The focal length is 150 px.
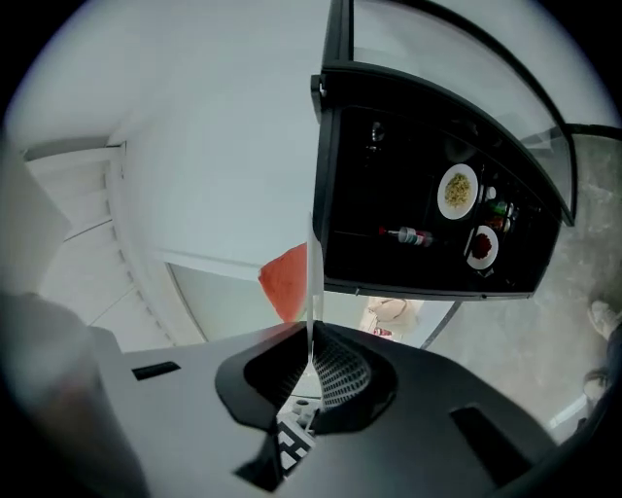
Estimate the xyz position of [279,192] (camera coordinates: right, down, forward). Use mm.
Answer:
(-138, -245, 590)

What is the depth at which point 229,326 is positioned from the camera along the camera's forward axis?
1.343m

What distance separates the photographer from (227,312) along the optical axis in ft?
4.046

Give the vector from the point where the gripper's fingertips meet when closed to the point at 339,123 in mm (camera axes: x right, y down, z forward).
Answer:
(51, -254, 81)

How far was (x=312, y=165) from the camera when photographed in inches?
20.80

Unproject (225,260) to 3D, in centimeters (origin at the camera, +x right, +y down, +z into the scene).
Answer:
(-50.6, 6.1, 79.2)

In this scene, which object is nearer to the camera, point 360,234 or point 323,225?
point 323,225

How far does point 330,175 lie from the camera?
0.221 m

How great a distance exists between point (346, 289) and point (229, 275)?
0.782 metres

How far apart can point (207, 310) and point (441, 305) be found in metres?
2.054

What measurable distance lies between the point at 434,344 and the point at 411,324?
523 mm

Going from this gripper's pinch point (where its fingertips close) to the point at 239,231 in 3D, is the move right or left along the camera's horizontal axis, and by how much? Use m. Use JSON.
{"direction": "left", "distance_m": 0.361}

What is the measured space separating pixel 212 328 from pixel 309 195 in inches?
74.37

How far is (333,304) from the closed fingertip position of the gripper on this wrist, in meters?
0.961

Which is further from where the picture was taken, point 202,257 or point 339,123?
point 202,257

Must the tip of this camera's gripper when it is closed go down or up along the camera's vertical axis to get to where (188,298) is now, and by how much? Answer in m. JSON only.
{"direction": "down", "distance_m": 0.479}

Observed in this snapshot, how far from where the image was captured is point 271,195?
60.1 centimetres

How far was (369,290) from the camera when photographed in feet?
0.967

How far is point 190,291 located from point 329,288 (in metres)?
1.607

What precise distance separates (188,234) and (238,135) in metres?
0.659

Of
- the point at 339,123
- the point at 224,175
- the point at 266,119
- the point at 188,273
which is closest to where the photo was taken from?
the point at 339,123

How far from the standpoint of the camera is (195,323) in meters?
1.518

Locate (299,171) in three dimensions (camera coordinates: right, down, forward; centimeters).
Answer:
(-4.8, -31.2, 54.4)

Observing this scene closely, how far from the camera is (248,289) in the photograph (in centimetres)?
103.8

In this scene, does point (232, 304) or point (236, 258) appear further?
point (232, 304)

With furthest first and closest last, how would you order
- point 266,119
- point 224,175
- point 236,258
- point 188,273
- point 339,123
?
point 188,273 > point 236,258 > point 224,175 > point 266,119 > point 339,123

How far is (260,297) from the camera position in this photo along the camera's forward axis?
1055mm
